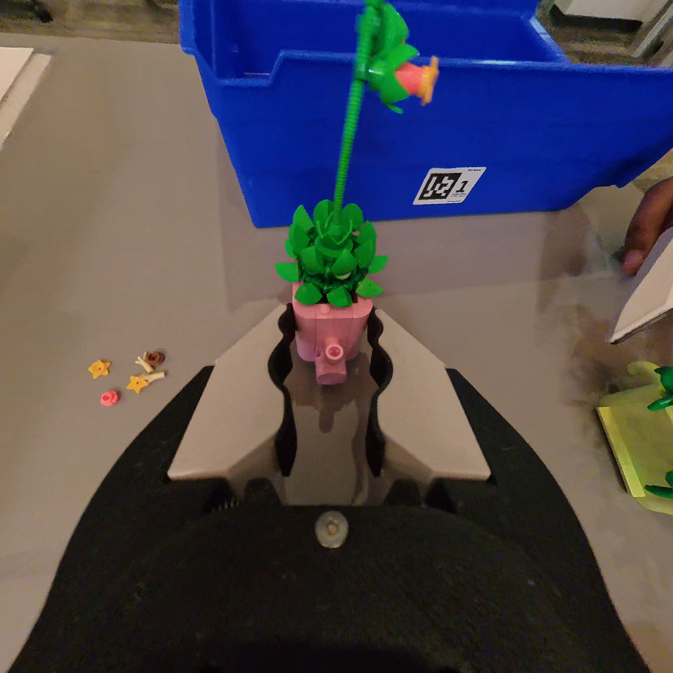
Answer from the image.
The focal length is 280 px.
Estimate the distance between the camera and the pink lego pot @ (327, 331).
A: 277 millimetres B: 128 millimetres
B
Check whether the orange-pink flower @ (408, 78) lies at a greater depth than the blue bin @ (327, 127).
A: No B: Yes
A
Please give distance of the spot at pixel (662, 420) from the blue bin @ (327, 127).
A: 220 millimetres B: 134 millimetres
A
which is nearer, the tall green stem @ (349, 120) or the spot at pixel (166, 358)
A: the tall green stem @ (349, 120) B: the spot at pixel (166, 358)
A
